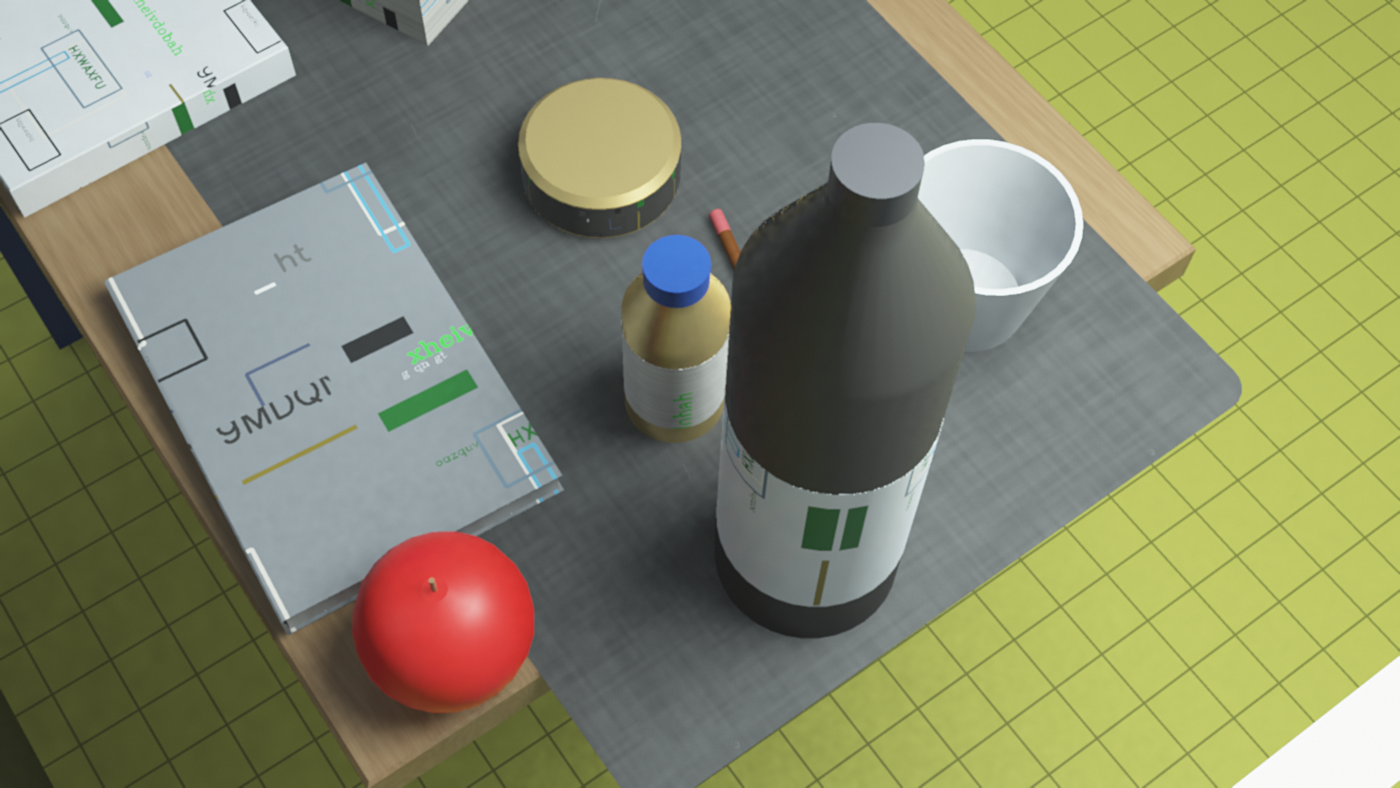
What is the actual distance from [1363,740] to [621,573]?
0.47 m

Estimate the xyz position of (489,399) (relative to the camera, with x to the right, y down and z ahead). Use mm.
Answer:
(-103, 3, 839)

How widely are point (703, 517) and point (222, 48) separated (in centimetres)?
37.4

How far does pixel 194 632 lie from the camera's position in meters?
1.54

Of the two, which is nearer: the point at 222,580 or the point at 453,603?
the point at 453,603

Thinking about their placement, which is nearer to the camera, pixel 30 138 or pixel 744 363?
pixel 744 363

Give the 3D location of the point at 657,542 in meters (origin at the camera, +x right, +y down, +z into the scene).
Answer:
(-0.020, 0.071, 0.823)

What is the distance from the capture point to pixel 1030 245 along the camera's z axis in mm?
874

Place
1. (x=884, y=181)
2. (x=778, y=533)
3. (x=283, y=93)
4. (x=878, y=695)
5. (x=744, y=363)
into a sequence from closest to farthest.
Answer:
1. (x=884, y=181)
2. (x=744, y=363)
3. (x=778, y=533)
4. (x=283, y=93)
5. (x=878, y=695)

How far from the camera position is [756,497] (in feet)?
2.28

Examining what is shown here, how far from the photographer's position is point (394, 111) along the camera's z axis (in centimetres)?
94.4

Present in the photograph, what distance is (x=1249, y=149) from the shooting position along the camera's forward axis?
182.9cm

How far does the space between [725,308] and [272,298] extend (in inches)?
9.52

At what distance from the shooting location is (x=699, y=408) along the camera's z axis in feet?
2.70

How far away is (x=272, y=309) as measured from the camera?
862 millimetres

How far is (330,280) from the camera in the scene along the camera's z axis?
870mm

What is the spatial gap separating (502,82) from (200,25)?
0.546 ft
